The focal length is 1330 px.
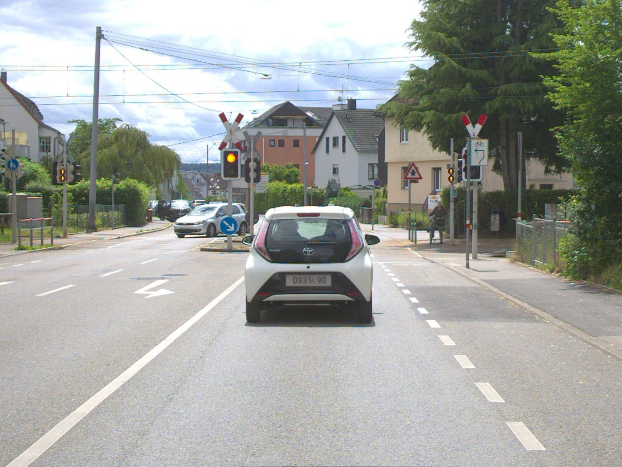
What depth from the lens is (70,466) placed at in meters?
7.63

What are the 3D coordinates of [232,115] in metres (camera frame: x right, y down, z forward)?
(-2.51, -3.72, 42.54)

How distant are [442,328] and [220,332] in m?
2.71

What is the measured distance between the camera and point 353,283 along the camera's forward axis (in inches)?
637

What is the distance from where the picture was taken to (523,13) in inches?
2139

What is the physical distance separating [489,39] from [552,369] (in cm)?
4384

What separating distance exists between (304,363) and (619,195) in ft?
45.6

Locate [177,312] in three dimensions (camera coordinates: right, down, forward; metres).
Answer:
(-1.85, 1.08, 18.44)

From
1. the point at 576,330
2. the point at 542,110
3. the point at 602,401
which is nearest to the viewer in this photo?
the point at 602,401

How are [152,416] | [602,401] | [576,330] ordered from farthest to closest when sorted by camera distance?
1. [576,330]
2. [602,401]
3. [152,416]

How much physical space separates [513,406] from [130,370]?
3671 mm

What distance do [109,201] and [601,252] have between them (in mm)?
57749

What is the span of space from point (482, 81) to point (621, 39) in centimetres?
2785

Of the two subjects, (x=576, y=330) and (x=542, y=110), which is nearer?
(x=576, y=330)

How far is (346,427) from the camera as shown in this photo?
9051 mm

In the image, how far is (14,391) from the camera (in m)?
10.7

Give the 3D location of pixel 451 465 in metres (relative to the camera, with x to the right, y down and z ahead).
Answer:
(0.82, 1.35, 7.79)

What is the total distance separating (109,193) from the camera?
261 feet

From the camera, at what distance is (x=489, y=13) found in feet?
174

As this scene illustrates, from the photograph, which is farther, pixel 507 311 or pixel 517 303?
pixel 517 303

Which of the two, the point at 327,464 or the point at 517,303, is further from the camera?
the point at 517,303

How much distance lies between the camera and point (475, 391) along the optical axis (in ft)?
35.5

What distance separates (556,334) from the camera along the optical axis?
51.6 feet
